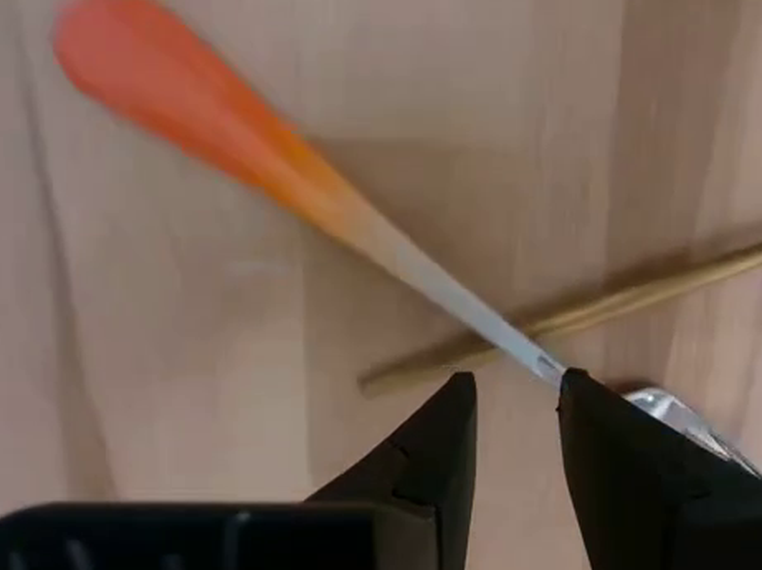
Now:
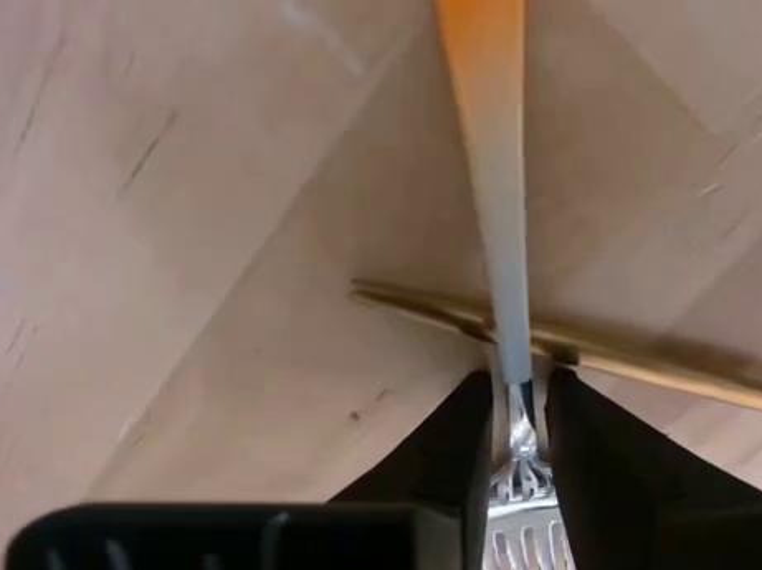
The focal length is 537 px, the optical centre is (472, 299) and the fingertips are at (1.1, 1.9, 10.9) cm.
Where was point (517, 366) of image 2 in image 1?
[524, 351]
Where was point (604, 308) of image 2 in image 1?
[550, 285]
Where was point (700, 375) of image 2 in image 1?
[659, 284]
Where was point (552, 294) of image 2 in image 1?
[509, 299]
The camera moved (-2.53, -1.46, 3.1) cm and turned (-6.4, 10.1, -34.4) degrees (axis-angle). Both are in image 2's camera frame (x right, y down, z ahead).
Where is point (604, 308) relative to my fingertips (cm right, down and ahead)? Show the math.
Same point in image 1: (550, 285)
Lens distortion: small
Without the rotation = (550, 285) rotated by (6.4, -10.1, 34.4) degrees = (472, 247)
Parallax in x = 472 − 604 = -132 px
Pixels from centre = 472 − 472 = 0 px
Depth = (focal length × move right − pixels from centre × move ahead) ÷ parallax = (537 × (-2.53) − 0 × 3.1) ÷ (-132) = (-1358.61 − 0) ÷ (-132) = -1358.61 ÷ (-132) = 10.3 cm
Right of the camera = (x − centre x) × depth ÷ focal length = (604 − 472) × 10.3 ÷ 537 = 2.5 cm
Down from the camera = (y − centre y) × depth ÷ focal length = (308 − 299) × 10.3 ÷ 537 = 0.2 cm
From the fingertips = (right, down, depth) − fingertips = (2.5, 0.2, 10.3) − (1.1, 1.9, 10.9) = (1.4, -1.7, -0.6) cm
Between the fingers? maybe
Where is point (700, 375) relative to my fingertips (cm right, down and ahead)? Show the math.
Same point in image 1: (659, 284)
Lens distortion: small
Without the rotation = (659, 284) rotated by (6.4, -10.1, 34.4) degrees = (557, 306)
Parallax in x = 557 − 700 = -143 px
Pixels from centre = 557 − 472 = 85 px
Depth = (focal length × move right − pixels from centre × move ahead) ÷ parallax = (537 × (-2.53) − 85 × 3.1) ÷ (-143) = (-1358.61 − 263.5) ÷ (-143) = -1622.11 ÷ (-143) = 11.3 cm
Right of the camera = (x − centre x) × depth ÷ focal length = (700 − 472) × 11.3 ÷ 537 = 4.8 cm
Down from the camera = (y − centre y) × depth ÷ focal length = (375 − 299) × 11.3 ÷ 537 = 1.6 cm
From the fingertips = (right, down, depth) − fingertips = (4.8, 1.6, 11.3) − (1.1, 1.9, 10.9) = (3.7, -0.3, 0.4) cm
Between the fingers? maybe
